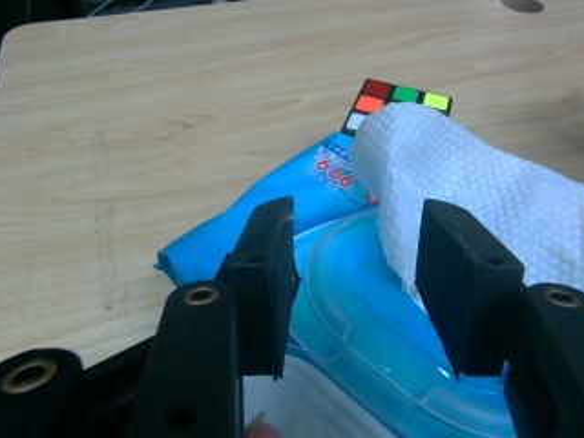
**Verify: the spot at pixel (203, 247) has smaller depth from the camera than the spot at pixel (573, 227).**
no

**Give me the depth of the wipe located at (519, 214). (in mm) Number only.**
129

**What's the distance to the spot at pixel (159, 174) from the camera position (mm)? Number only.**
275

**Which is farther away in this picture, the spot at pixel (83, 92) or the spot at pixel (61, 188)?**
spot at pixel (83, 92)

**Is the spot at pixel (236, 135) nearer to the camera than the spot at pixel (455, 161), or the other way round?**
spot at pixel (455, 161)

